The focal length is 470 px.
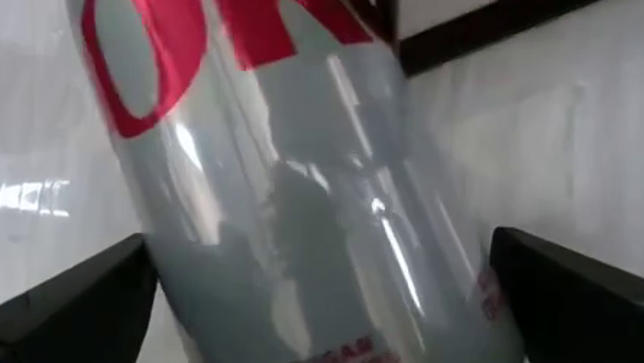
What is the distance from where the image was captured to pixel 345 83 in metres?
0.080

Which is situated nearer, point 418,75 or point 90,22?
point 90,22

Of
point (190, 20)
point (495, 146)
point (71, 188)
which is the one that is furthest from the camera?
point (71, 188)

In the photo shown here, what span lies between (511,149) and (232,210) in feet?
0.276

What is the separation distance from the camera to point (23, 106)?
0.507 feet

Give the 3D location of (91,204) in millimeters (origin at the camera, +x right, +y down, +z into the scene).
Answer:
(-76, 8, 149)

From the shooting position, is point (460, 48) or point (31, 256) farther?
point (31, 256)

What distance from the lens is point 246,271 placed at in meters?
0.078

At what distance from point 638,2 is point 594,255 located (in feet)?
0.214

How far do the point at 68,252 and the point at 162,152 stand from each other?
95 millimetres

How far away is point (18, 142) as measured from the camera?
15.4 centimetres

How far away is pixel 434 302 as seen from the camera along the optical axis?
0.081 meters

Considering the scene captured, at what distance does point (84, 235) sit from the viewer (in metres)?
0.149

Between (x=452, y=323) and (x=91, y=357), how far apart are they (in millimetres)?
60

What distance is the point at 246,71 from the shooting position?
76mm

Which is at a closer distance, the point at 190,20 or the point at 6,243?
the point at 190,20

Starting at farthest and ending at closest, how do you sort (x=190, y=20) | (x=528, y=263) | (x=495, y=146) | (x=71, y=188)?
(x=71, y=188)
(x=495, y=146)
(x=528, y=263)
(x=190, y=20)

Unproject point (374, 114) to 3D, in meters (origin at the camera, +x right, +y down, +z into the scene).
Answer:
(0.009, -0.011, 0.081)

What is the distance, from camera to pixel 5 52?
15.7 centimetres

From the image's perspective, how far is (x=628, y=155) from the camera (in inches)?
4.90

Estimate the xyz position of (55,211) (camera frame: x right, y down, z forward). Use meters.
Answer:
(-0.090, 0.010, 0.151)

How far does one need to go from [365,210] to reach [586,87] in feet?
0.271
